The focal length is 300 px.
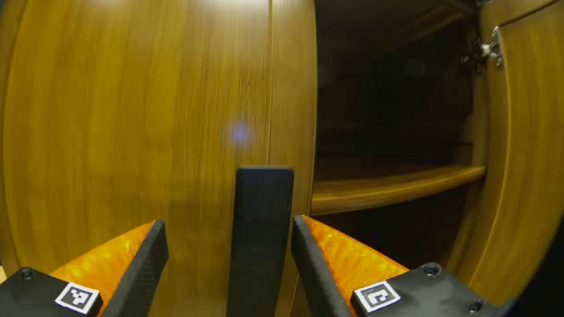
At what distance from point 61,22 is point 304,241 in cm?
22.1

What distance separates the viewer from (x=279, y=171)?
14.2cm

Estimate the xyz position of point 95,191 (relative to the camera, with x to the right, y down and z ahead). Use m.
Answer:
(-0.118, 0.031, 0.166)

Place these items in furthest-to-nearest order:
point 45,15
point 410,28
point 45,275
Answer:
point 410,28 > point 45,15 > point 45,275

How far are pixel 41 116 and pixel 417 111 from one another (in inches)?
19.00

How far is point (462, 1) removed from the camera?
262mm

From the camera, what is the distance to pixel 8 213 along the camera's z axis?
160 mm

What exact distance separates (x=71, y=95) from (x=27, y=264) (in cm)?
17.6

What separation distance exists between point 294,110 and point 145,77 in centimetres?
9.6

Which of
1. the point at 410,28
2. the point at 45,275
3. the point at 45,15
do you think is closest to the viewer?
the point at 45,275

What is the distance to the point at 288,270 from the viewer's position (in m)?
0.18

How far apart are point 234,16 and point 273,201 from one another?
0.13 metres

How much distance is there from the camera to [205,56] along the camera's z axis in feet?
0.55

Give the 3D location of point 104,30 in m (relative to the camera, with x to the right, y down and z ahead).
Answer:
(-0.115, -0.091, 0.151)

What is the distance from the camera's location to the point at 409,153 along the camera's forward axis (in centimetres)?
46.3

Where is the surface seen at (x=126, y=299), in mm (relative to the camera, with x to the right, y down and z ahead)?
(-49, 60, 83)

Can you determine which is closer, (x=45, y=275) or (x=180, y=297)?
(x=45, y=275)

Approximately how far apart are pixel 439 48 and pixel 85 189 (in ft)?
1.52

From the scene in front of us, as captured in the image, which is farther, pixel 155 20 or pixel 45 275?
pixel 155 20

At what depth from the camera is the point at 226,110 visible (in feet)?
0.57

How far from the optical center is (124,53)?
0.512ft

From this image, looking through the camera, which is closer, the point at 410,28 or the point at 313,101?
the point at 313,101

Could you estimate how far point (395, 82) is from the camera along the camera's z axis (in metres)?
0.49
